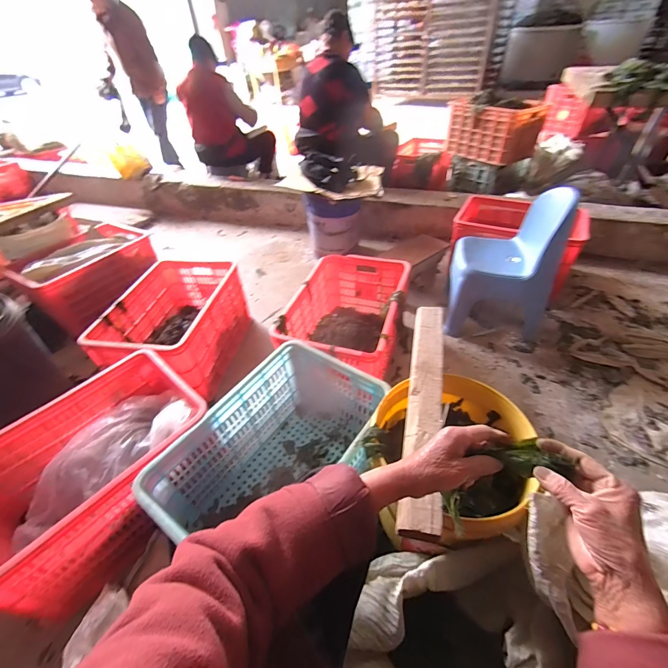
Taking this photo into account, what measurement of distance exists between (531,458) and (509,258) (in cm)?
120.4

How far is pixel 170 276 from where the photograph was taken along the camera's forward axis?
146.8 cm

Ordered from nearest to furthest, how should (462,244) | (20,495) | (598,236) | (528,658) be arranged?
1. (528,658)
2. (20,495)
3. (462,244)
4. (598,236)

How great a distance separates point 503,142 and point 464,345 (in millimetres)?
1634

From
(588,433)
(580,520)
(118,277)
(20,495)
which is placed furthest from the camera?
(118,277)

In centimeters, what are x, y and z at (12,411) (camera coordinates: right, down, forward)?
(-121.2, 29.3, 124.8)

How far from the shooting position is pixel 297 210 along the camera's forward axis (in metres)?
2.321

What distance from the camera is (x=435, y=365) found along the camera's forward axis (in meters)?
0.722

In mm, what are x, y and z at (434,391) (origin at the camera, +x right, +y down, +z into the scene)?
(204, 117, 671)

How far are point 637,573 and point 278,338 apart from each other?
915 millimetres

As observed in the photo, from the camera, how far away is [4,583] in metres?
0.621

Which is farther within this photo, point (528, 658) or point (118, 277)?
point (118, 277)

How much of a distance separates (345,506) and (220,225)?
8.809 feet

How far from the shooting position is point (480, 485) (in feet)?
2.124

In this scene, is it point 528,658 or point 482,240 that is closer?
point 528,658

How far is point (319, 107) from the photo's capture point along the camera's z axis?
2176 mm

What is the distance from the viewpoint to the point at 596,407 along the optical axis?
45.63 inches

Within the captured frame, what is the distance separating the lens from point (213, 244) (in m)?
2.326

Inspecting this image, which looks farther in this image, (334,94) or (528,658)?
(334,94)

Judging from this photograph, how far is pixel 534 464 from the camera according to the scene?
385 mm

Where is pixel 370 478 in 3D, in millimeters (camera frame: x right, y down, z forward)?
(43, 172, 392)

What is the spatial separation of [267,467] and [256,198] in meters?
2.035

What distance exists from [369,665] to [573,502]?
49.3 cm
